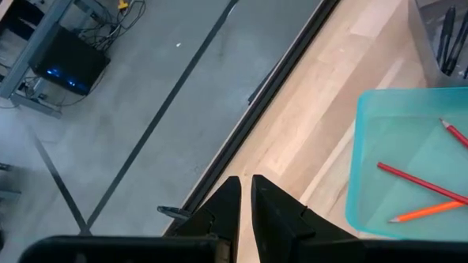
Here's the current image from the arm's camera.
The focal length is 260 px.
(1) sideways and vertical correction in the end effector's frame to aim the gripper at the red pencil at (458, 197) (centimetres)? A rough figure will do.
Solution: 28 right, 11 down
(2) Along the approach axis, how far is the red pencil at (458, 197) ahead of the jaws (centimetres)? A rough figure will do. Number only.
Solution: 18
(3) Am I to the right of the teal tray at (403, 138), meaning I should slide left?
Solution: Nope.
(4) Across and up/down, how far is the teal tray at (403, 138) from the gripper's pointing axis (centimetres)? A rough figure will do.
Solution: 25 right, 6 down
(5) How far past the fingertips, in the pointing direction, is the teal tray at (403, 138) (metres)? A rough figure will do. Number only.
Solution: 0.25
